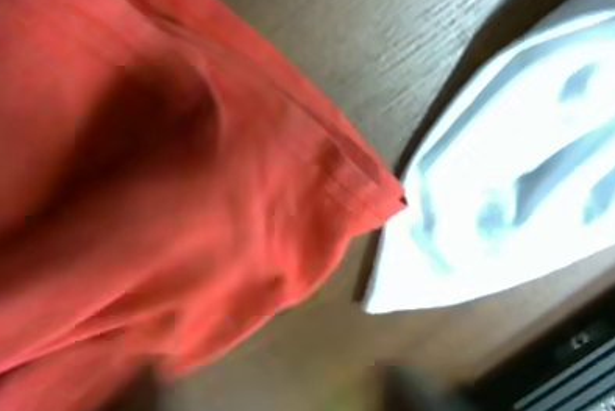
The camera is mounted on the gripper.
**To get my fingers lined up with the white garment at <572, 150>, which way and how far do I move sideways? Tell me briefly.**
12.4 centimeters right.

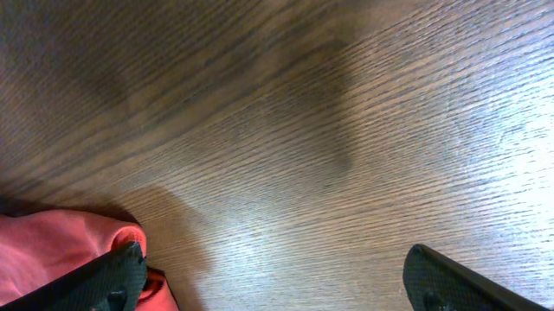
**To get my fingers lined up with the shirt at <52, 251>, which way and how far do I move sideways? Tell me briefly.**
16.3 centimeters left.

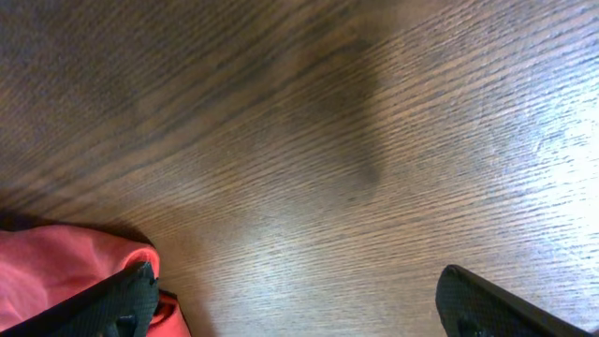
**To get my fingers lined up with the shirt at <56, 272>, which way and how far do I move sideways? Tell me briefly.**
15.9 centimeters left.

